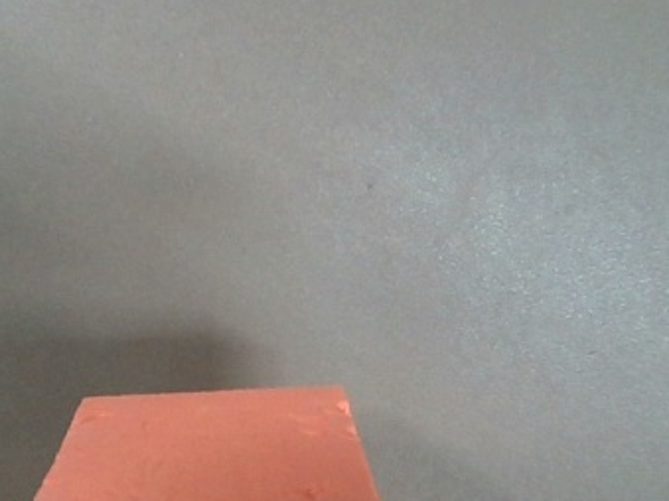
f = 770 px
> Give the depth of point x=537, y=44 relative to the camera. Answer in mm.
224 mm
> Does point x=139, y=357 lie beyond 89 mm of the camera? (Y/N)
Y
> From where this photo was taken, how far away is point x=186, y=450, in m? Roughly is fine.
0.14 m
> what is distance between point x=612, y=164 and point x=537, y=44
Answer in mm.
41 mm
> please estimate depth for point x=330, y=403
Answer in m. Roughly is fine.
0.16 m
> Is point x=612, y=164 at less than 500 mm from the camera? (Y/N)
Y
